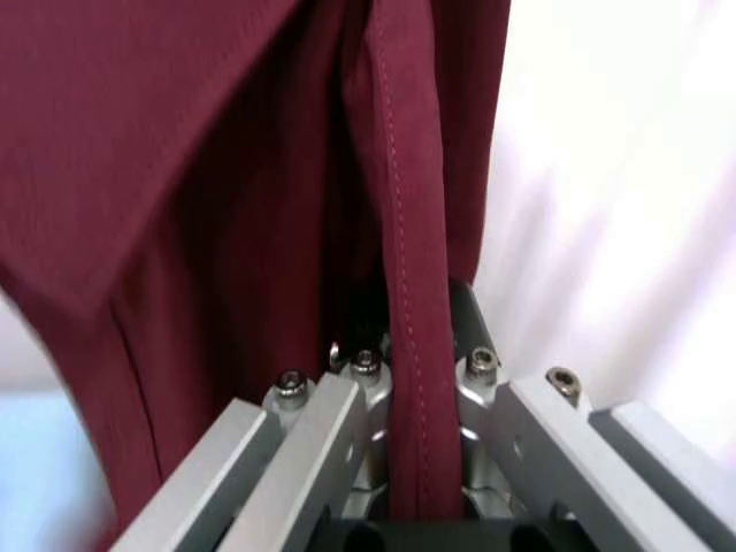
<question>distance from camera to the spot at [46, 397]?</question>
<answer>The spot at [46, 397] sits 0.505 m from the camera.</answer>
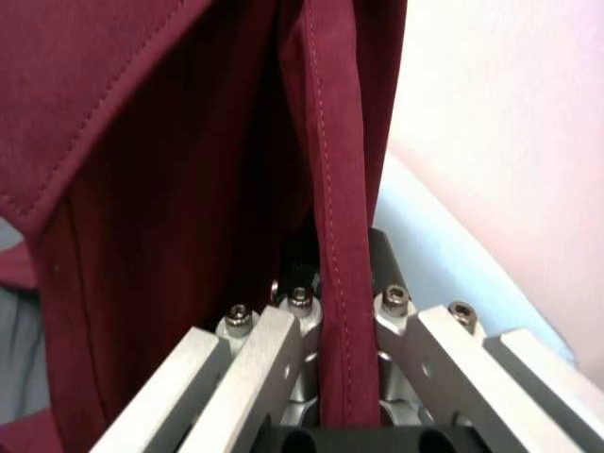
<question>distance from camera to the spot at [398, 116]?</question>
<answer>The spot at [398, 116] sits 0.614 m from the camera.</answer>
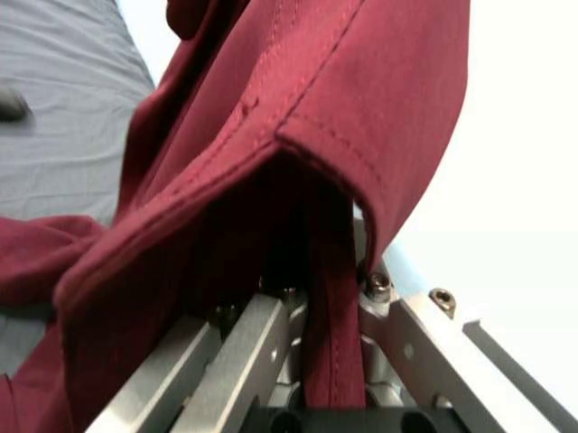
<question>distance from camera to the spot at [554, 134]?</question>
<answer>The spot at [554, 134] sits 0.436 m from the camera.</answer>
